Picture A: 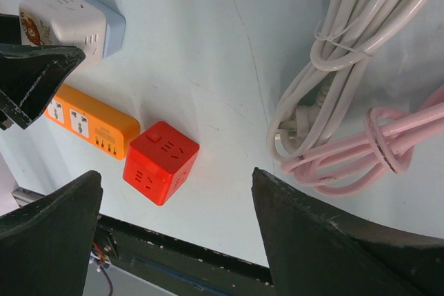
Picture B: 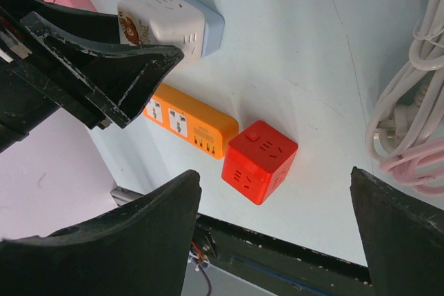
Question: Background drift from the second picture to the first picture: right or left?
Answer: Left.

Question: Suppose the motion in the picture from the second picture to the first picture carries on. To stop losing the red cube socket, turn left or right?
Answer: Left.

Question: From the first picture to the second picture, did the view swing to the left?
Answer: Yes.

